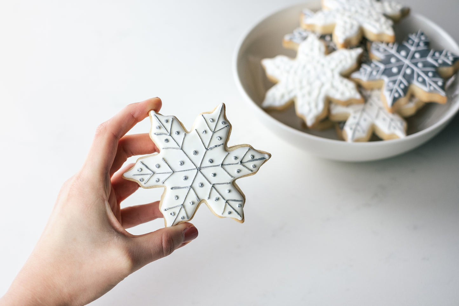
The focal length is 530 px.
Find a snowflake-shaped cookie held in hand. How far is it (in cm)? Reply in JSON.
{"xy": [196, 167], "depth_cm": 36.3}
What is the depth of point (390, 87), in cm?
45.3
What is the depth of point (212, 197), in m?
0.364
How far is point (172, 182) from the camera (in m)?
0.364
